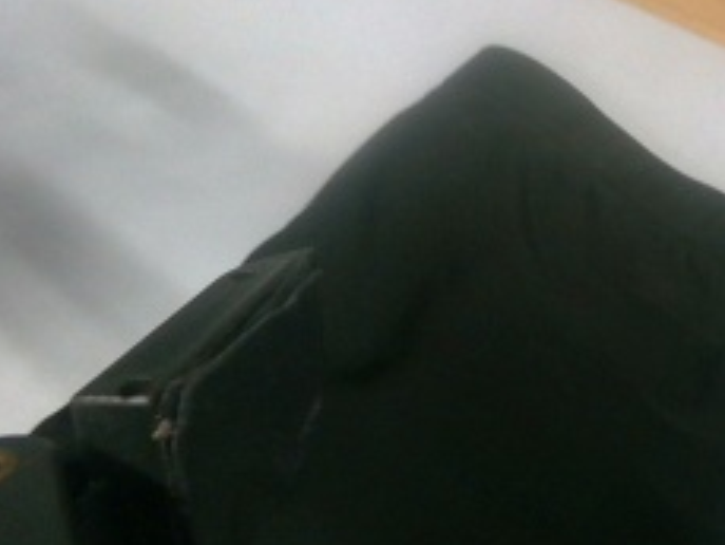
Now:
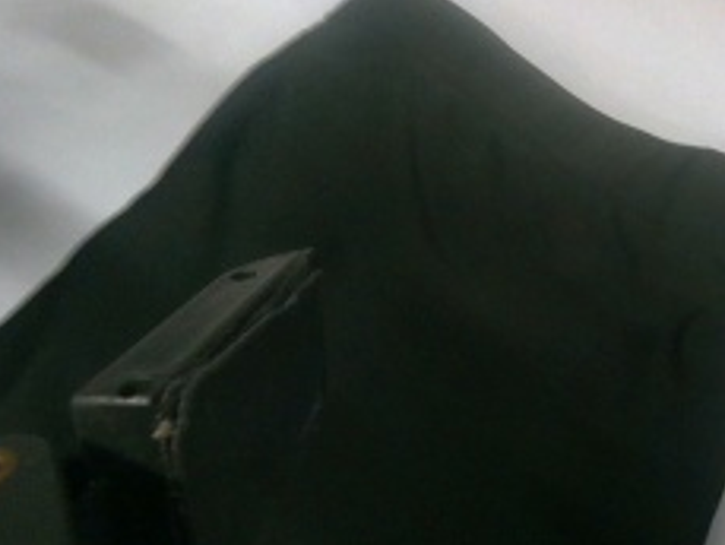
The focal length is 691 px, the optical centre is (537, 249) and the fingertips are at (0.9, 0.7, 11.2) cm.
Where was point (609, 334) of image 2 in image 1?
[682, 352]
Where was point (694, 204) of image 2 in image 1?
out of view
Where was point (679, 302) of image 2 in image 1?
out of view
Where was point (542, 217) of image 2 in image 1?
[629, 254]
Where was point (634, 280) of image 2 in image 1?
[704, 308]
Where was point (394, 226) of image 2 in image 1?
[506, 258]
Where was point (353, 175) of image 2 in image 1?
[470, 215]
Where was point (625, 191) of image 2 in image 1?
[698, 236]
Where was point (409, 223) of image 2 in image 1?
[519, 256]
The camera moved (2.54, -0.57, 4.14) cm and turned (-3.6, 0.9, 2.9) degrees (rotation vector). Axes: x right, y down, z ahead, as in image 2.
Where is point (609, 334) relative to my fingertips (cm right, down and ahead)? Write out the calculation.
In image 1: (682, 352)
Lens distortion: small
Without the rotation = (682, 352) rotated by (3.6, -0.9, -2.9) degrees = (674, 301)
Shift in x = 674 - 609 = 65 px
Pixels from centre = 674 - 537 = 137 px
Depth = (focal length × move right - pixels from centre × move ahead) / shift = (691 × 2.54 - 137 × 4.14) / 65 = (1755.14 - 567.18) / 65 = 1187.96 / 65 = 18.3 cm
Right of the camera = (x - centre x) × depth / focal length = (609 - 537) × 18.3 / 691 = 1.9 cm
Down from the camera = (y - centre y) × depth / focal length = (334 - 249) × 18.3 / 691 = 2.3 cm
From the fingertips = (right, down, depth) - fingertips = (1.9, 2.3, 18.3) - (0.9, 0.7, 11.2) = (1.0, 1.6, 7.1) cm
Would closing now pinch that exact spot? no
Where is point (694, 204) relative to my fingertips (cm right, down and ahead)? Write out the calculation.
In image 1: out of view, so can't triangulate
Depth by eye ≈ 18.3 cm
Right of the camera = (x - centre x) × depth / focal length = (694 - 537) × 18.3 / 691 = 4.2 cm
Down from the camera = (y - centre y) × depth / focal length = (204 - 249) × 18.3 / 691 = -1.2 cm
From the fingertips = (right, down, depth) - fingertips = (4.2, -1.2, 18.3) - (0.9, 0.7, 11.2) = (3.3, -1.9, 7.1) cm
Would closing now pinch that exact spot? no
